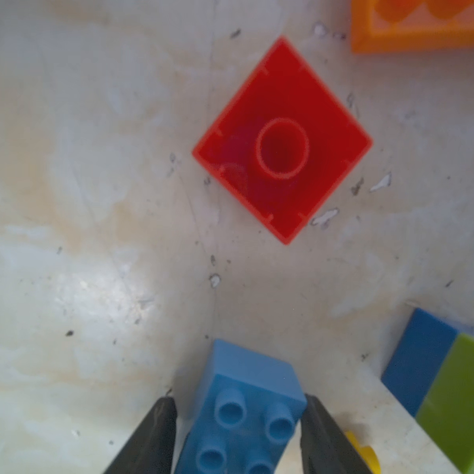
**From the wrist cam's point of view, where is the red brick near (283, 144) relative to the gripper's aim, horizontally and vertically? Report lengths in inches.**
right 0.4 inches, up 3.1 inches

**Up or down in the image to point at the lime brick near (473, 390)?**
up

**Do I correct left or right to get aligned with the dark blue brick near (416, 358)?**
right

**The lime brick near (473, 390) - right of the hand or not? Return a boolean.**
true

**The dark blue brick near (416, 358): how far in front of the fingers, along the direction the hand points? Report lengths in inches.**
0.3 inches

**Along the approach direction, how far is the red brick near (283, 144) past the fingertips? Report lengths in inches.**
0.6 inches

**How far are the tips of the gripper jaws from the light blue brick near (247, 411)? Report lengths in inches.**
0.6 inches

